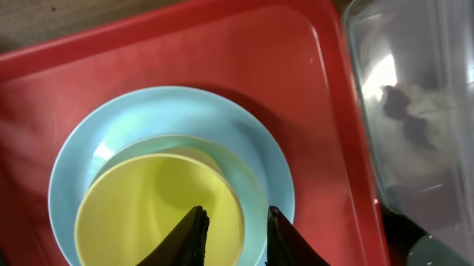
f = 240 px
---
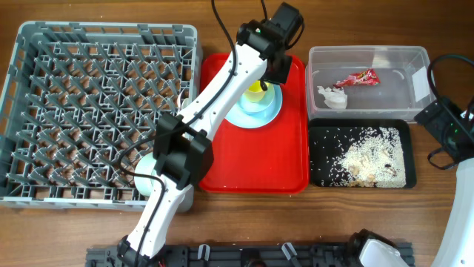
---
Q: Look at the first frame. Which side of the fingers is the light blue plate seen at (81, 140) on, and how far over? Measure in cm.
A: Left by 12.1cm
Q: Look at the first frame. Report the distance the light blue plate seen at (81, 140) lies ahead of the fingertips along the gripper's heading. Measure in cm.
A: 9.3cm
